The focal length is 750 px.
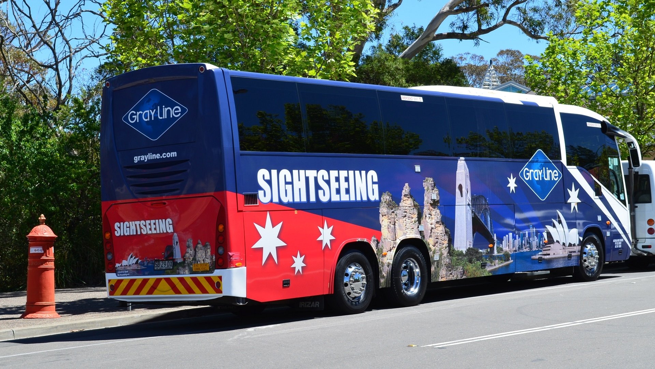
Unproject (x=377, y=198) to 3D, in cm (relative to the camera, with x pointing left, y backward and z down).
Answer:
(-83, -1245, 23)

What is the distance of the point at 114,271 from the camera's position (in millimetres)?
11312

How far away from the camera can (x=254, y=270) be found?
34.4 ft

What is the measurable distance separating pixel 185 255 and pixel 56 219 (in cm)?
918

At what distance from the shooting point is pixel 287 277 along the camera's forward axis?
11.0 meters

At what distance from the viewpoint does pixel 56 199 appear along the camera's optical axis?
726 inches

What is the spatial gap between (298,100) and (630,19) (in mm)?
15825

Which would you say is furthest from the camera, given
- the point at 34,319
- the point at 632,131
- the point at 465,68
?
the point at 465,68

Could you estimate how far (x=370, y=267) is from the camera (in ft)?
40.5

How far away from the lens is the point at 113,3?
50.3 ft

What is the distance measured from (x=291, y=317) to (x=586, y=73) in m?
16.1

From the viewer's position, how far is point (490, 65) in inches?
2124

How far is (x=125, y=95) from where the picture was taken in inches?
449

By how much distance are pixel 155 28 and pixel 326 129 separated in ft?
19.1

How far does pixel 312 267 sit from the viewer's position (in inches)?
447

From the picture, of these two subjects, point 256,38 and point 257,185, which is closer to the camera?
point 257,185

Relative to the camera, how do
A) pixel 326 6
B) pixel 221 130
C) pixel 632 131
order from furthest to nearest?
pixel 632 131 → pixel 326 6 → pixel 221 130

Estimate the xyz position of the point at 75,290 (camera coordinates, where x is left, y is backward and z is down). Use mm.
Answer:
(5744, -17094, 2426)

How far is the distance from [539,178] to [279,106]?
7.05m

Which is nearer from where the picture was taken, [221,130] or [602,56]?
[221,130]

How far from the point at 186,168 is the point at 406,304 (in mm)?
4769

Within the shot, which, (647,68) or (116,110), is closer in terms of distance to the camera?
(116,110)

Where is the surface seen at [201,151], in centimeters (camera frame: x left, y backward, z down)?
(175, -1041, -46)
